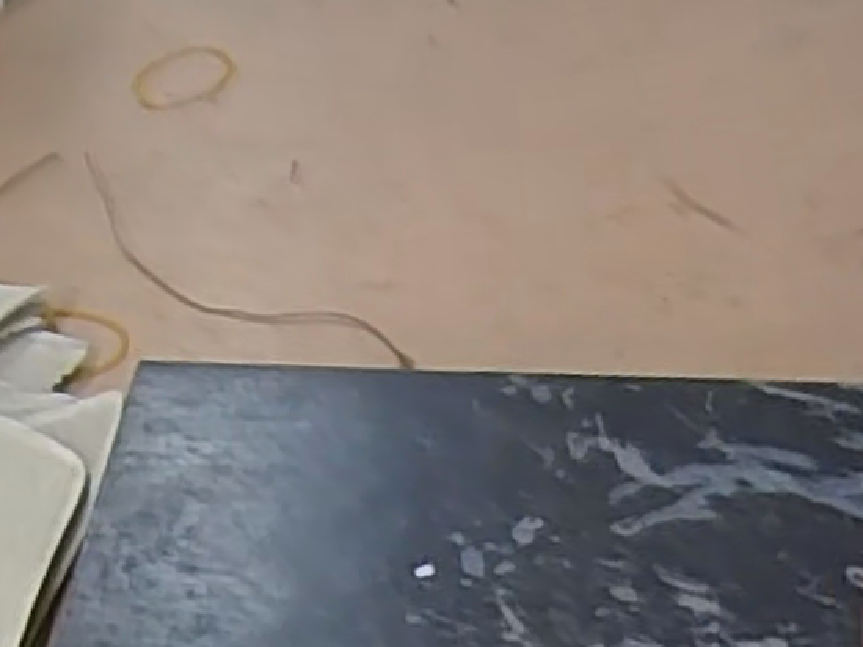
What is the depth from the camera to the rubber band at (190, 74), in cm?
53.4
